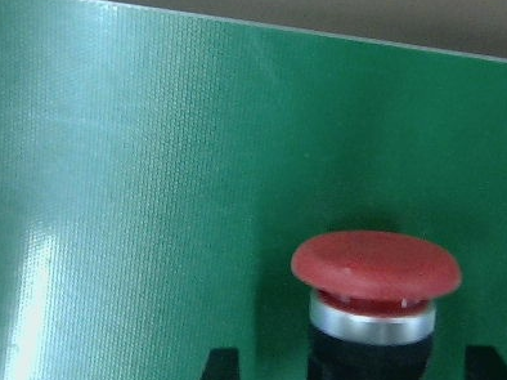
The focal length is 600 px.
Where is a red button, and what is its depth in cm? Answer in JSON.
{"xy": [375, 267], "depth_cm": 14.1}
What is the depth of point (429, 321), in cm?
14.4
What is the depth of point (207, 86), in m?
0.157
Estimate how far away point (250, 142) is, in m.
0.159
